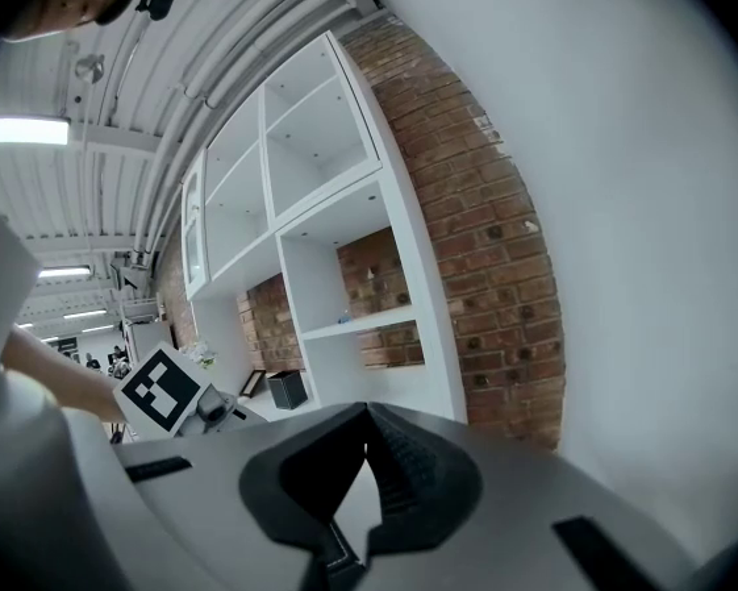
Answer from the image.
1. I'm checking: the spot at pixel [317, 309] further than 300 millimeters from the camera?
yep
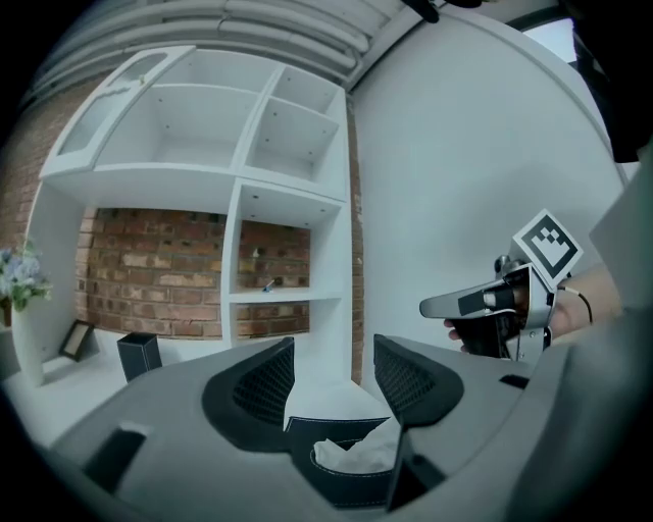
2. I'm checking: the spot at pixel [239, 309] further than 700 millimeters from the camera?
nope
